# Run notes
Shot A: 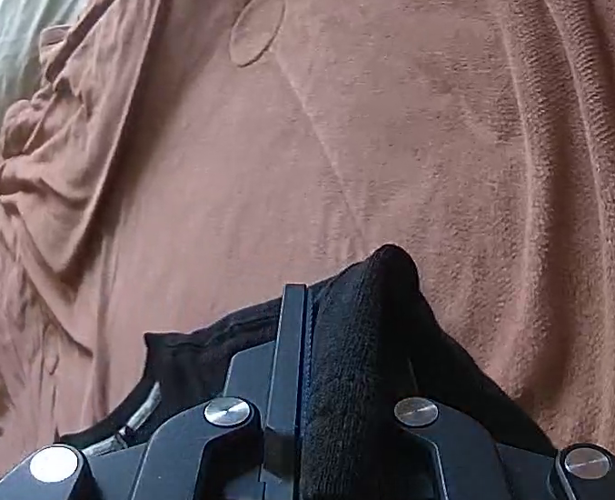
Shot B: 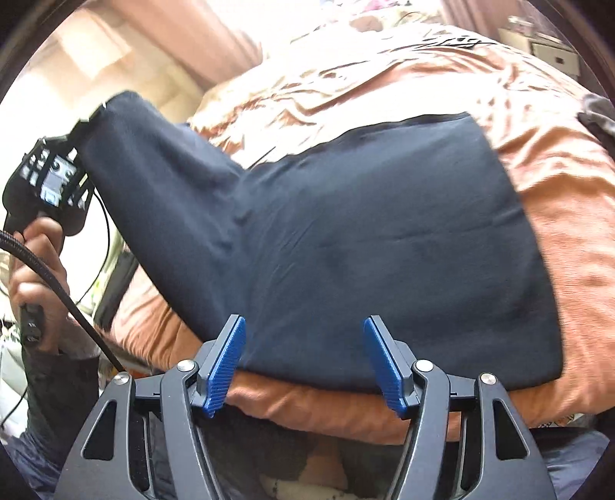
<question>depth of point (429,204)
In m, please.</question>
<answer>0.228</answer>
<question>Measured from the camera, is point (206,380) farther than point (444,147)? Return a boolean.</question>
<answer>false</answer>
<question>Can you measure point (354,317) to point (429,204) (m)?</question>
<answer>0.139</answer>
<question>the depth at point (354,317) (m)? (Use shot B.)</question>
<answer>0.218</answer>
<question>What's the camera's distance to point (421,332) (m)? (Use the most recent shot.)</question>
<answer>0.183</answer>
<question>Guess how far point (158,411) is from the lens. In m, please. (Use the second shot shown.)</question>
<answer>0.065</answer>
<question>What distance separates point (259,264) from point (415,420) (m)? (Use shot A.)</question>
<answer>0.249</answer>
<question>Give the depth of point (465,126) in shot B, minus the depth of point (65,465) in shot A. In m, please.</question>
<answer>0.180</answer>
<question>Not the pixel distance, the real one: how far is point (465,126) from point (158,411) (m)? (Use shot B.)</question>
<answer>0.420</answer>
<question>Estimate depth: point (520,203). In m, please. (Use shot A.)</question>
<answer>0.211</answer>
